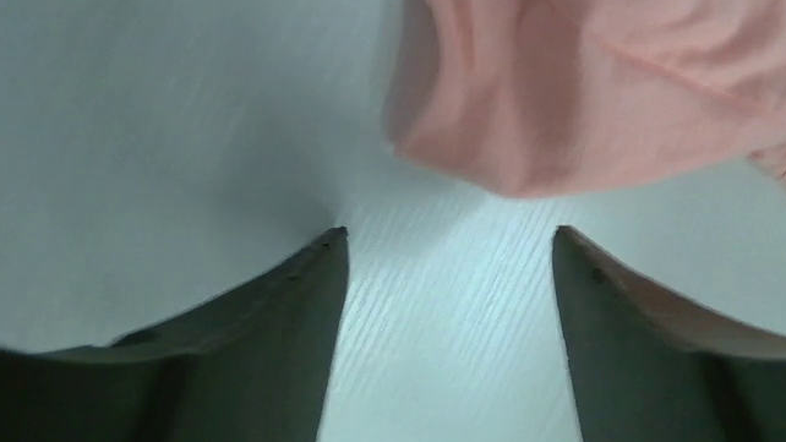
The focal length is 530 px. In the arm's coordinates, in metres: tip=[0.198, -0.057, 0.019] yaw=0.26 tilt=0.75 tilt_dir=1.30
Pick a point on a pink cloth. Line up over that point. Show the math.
Pink cloth: at (691, 23)
Spot straight below the gripper: (425, 225)
Offset right in the picture ≈ 0.070 m
Offset up in the picture ≈ 0.060 m
Picture right, in the arm's axes = (cos(yaw), sin(yaw)) = (cos(0.26), sin(0.26)) = (0.966, 0.257)
Picture up, in the arm's axes = (-sin(yaw), cos(yaw)) = (-0.257, 0.966)
Move = offset right × picture right + offset up × picture up = 0.070 × (0.966, 0.257) + 0.060 × (-0.257, 0.966) = (0.052, 0.076) m
Goal = tip + move = (0.198, -0.057) + (0.052, 0.076) = (0.250, 0.019) m
Distance to move = √(0.052² + 0.076²) = 0.092 m
Already lined up (within 0.02 m)? 0.092 ≥ 0.02, so no
